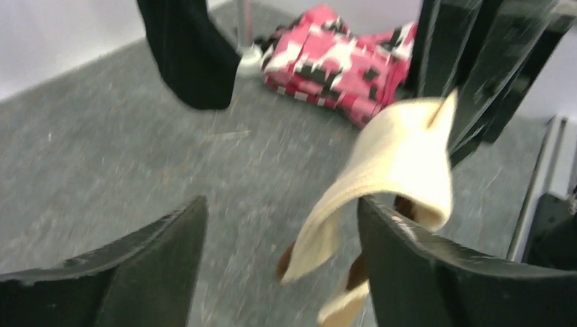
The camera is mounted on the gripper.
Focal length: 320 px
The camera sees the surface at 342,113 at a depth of 0.520 m.
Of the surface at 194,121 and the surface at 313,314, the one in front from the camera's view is the surface at 313,314.
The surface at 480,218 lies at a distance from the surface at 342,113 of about 0.250 m.
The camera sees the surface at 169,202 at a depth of 0.391 m.
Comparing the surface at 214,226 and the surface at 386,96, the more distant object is the surface at 386,96.
